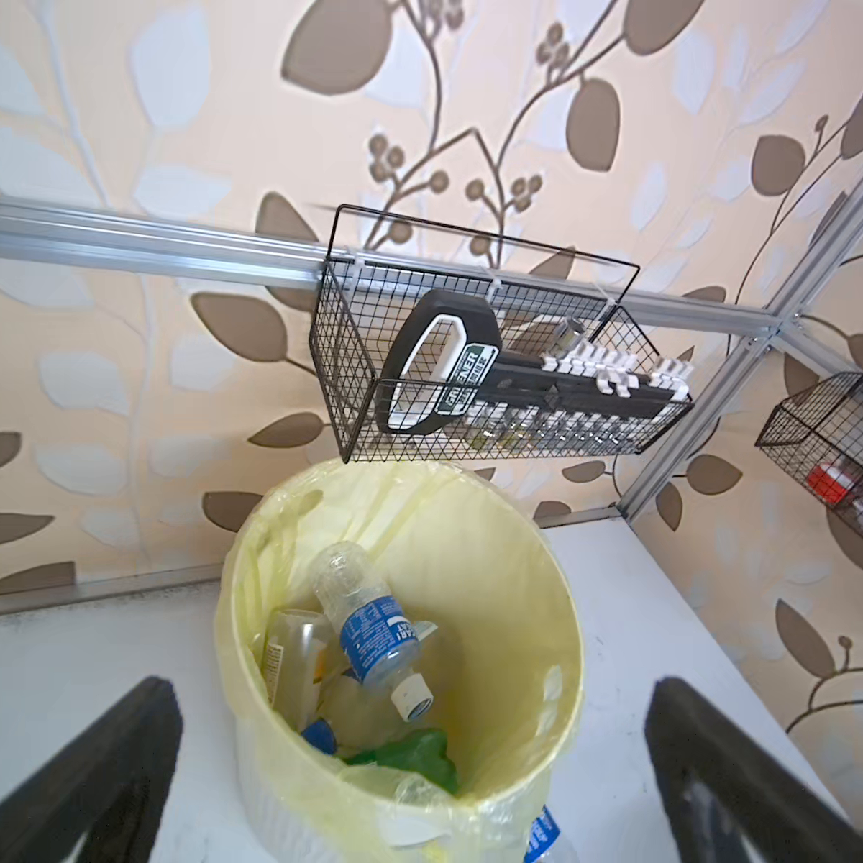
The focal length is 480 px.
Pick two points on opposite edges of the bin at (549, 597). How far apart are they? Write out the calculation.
Real span ≈ 25.1 cm
Edge pixels: (218, 661), (582, 661)
Span in pixels = 582 - 218 = 364 px
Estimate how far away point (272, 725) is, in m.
0.259
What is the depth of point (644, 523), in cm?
95.3
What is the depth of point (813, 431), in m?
0.652
